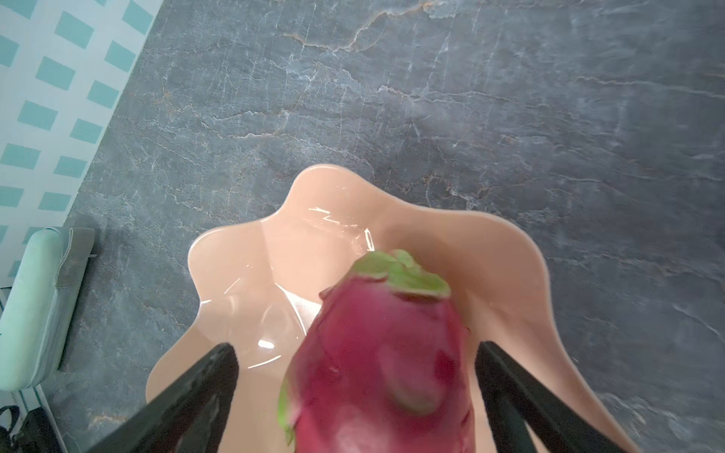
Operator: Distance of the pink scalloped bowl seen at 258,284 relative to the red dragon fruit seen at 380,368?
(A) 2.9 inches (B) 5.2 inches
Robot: B
